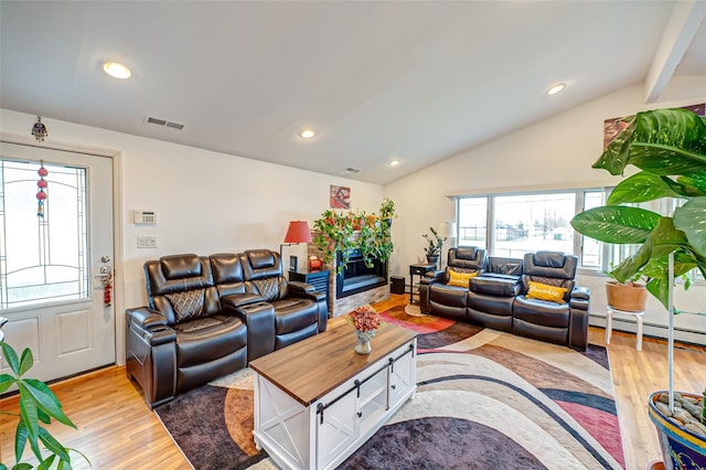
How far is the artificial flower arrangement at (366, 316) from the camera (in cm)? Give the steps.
Edges: (348, 318), (380, 318)
True size ≈ 22.5 cm
Size in the image = 380 - 348 = 32 px
Focal length ≈ 290 px
Distance = focal length × true size / size in the image = 290 × 22.5 / 32 = 203.9 cm
